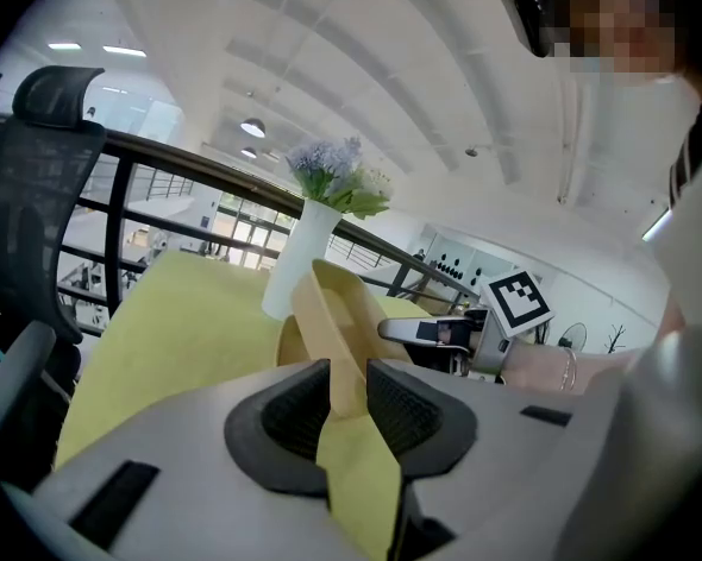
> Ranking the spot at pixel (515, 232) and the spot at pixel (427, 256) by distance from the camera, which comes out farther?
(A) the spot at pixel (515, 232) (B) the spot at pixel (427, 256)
(B)
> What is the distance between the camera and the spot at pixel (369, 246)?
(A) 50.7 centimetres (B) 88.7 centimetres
(B)
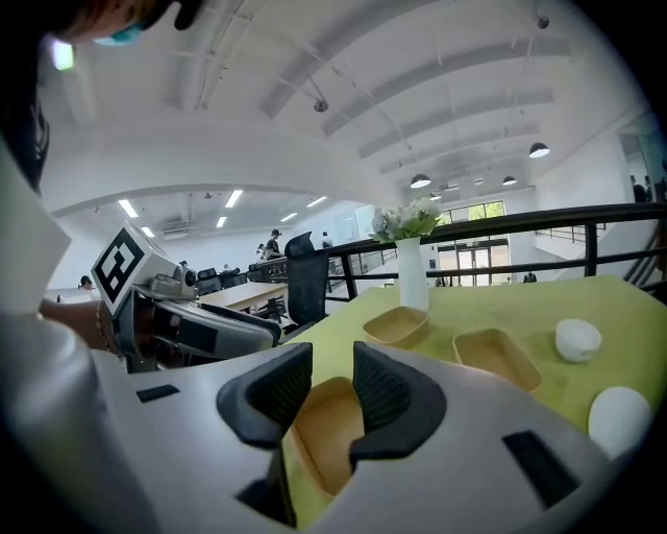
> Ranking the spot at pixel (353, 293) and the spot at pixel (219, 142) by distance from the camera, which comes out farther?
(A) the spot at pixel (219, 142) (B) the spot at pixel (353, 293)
(A)
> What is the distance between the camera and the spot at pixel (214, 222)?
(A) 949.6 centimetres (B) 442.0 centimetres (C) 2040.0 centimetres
(B)
